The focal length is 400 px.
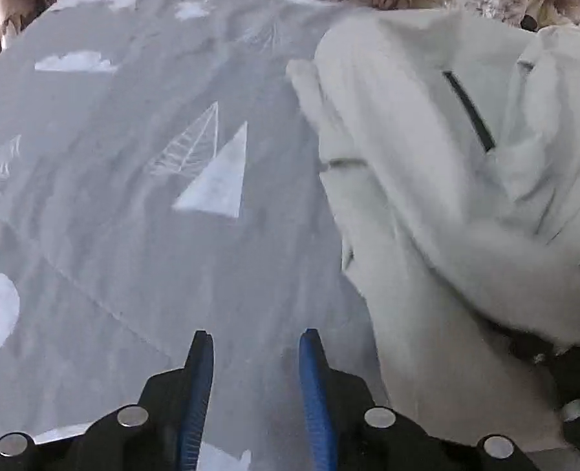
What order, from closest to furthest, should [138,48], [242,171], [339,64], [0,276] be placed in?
[0,276], [339,64], [242,171], [138,48]

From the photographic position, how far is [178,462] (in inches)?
2.64

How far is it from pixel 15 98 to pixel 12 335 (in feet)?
0.646

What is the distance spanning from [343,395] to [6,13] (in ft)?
1.914

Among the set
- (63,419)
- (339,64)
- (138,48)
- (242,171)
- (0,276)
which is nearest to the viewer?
(63,419)

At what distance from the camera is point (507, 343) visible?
0.511ft

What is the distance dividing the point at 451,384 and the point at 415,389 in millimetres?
16

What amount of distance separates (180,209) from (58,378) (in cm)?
10.6

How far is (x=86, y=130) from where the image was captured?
0.228 m

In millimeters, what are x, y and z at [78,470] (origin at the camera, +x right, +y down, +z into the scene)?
(-38, 43, 56)

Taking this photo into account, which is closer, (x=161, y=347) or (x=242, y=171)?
(x=161, y=347)

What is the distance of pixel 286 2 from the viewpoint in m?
0.401

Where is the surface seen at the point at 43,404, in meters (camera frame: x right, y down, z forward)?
(-0.101, 0.071, 0.132)

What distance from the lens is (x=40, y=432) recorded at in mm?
125

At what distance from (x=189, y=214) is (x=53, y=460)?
152 millimetres

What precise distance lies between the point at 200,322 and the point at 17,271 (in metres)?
0.098

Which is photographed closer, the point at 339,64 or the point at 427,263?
the point at 427,263

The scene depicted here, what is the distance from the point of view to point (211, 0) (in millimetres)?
377

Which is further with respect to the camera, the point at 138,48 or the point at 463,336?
the point at 138,48

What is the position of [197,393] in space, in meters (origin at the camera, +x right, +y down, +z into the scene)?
(-0.022, 0.039, 0.091)

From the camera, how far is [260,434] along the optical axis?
147 millimetres

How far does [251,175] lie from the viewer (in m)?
0.228

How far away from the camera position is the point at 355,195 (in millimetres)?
205
